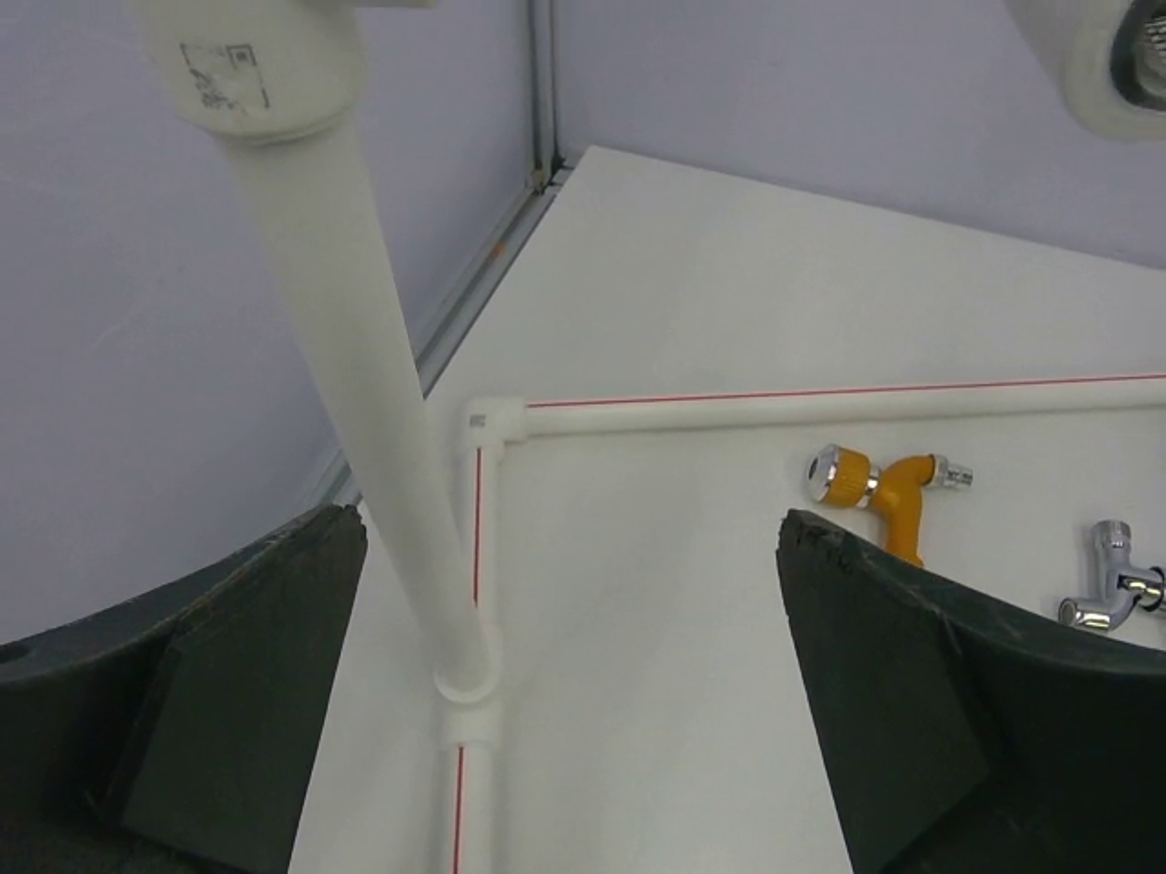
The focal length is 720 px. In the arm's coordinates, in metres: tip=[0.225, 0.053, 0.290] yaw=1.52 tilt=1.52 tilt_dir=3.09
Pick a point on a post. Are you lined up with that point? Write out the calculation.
Post: at (363, 366)
Spot straight below the gripper: (574, 795)
Gap right in the picture ≈ -0.048 m
Gap up in the picture ≈ 0.040 m
Picture right, in the arm's axes = (cos(yaw), sin(yaw)) = (cos(1.52), sin(1.52)) = (0.051, 0.999)
Picture up, in the arm's axes = (-sin(yaw), cos(yaw)) = (-0.999, 0.051)
Move = gap right · picture right + gap up · picture up = -0.048 · (0.051, 0.999) + 0.040 · (-0.999, 0.051) = (-0.042, -0.046) m
Target = tip + move = (0.225, 0.053) + (-0.042, -0.046) = (0.183, 0.007) m
Distance to move = √((-0.042)² + (-0.046)²) = 0.062 m
Lined up (within 0.02 m)? 0.062 ≥ 0.02, so no
